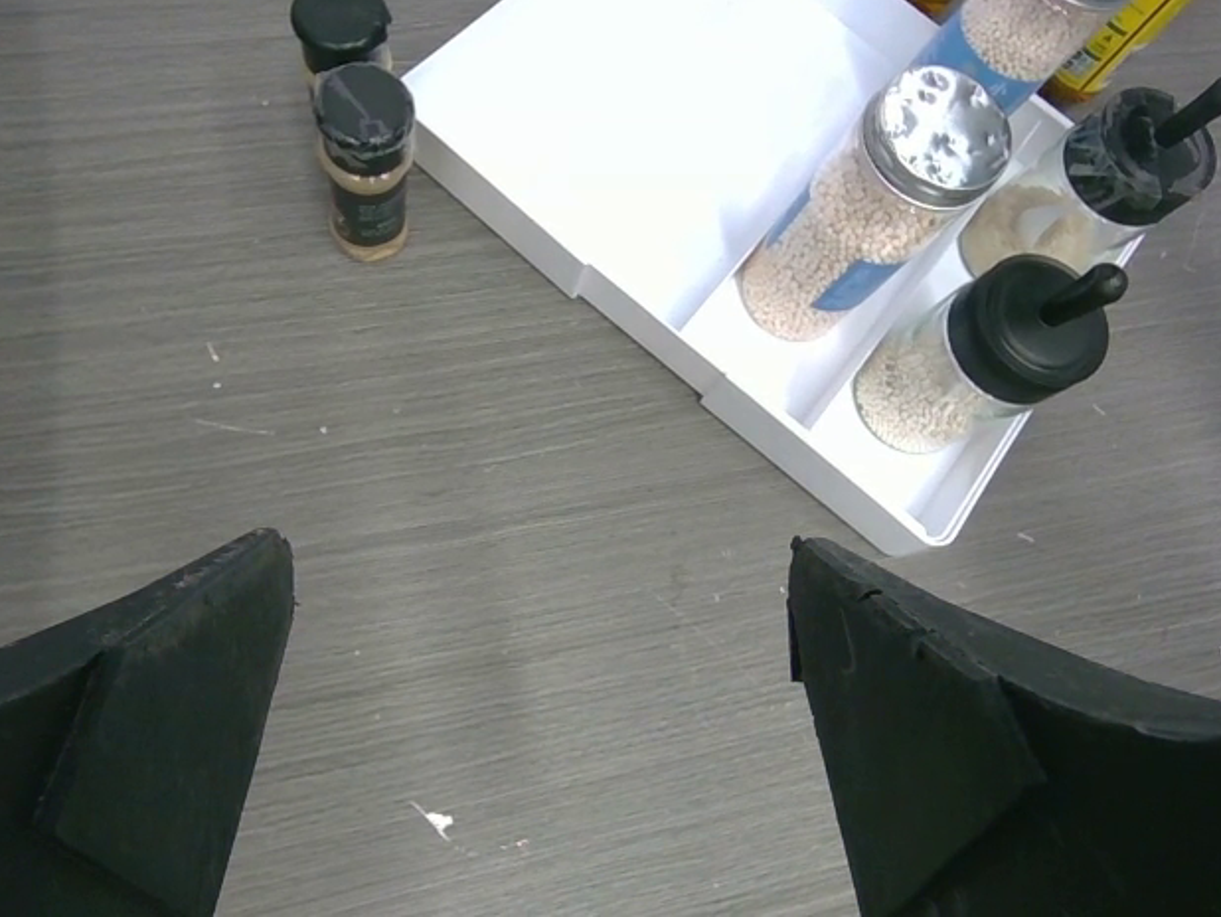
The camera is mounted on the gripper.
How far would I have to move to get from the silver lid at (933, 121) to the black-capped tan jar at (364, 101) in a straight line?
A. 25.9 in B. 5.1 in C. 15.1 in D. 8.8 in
D
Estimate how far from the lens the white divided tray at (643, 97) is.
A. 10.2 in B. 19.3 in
B
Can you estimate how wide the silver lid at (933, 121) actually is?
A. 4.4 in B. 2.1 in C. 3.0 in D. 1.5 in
B
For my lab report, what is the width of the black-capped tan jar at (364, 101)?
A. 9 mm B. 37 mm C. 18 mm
B
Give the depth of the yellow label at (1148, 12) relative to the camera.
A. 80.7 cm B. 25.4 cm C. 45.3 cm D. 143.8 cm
C
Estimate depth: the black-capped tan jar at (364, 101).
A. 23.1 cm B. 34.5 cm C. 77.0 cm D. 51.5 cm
B
